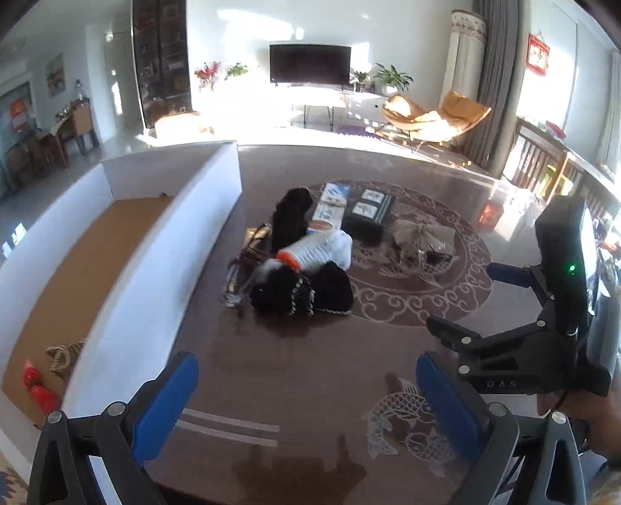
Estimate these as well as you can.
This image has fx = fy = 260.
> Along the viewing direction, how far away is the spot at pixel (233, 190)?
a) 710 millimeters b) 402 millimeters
b
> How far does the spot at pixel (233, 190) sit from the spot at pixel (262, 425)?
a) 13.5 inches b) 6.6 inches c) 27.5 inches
a
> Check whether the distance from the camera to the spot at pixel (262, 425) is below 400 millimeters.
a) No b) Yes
b
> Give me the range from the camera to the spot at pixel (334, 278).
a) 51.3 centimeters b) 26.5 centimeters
b
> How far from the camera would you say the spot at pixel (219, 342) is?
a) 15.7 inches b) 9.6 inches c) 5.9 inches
b
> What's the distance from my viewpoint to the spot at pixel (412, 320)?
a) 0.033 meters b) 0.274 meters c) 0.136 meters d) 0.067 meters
b
